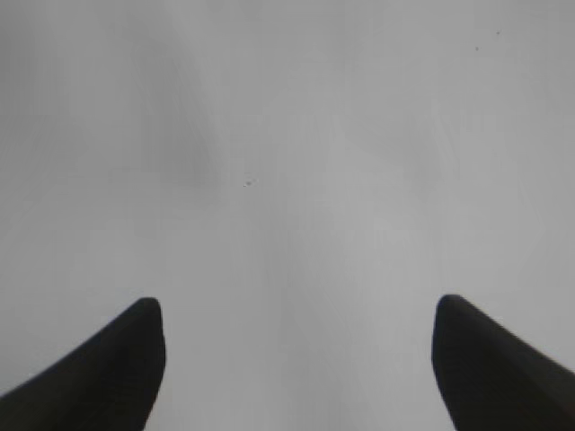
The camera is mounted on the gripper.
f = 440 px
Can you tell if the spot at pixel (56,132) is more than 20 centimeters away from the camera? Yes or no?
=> Yes.
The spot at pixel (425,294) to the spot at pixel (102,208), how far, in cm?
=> 22.3
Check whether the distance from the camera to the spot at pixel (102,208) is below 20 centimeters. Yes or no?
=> No.
